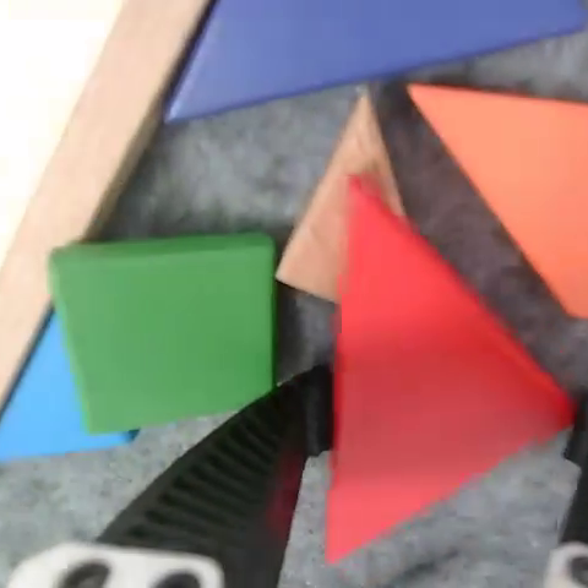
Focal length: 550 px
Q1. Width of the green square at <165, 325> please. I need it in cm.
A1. 3.6

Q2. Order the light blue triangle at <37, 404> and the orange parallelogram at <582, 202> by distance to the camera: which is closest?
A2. orange parallelogram

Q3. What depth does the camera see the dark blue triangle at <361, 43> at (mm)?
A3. 81

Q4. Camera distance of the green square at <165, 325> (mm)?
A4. 99

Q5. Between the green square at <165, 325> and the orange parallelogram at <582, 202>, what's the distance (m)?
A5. 0.074

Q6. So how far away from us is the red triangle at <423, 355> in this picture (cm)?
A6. 10.4

